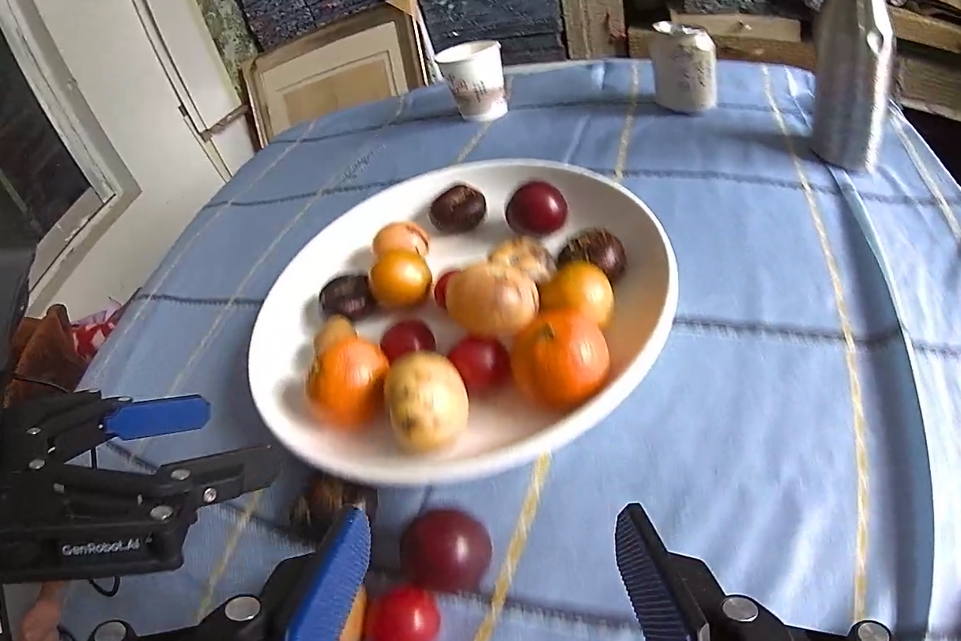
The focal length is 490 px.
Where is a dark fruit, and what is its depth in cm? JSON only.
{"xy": [445, 548], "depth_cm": 18.2}
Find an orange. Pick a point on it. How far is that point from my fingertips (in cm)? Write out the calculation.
Where the fingertips would meet: pixel (498, 524), depth ≈ 12.9 cm
Orange: pixel (559, 355), depth ≈ 20.5 cm
Ahead = object depth − fingertip depth = 20.5 − 12.9 = 7.6 cm
Right of the fingertips ≈ 2.6 cm
Down from the fingertips ≈ -5.1 cm
Total distance = √(ahead² + right² + down²) = √(7.6² + 2.6² + (-5.1)²) = 9.5 cm
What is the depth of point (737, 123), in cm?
38.0
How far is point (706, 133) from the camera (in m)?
0.377
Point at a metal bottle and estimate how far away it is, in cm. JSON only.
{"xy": [840, 130], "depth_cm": 29.0}
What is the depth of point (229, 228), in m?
0.479
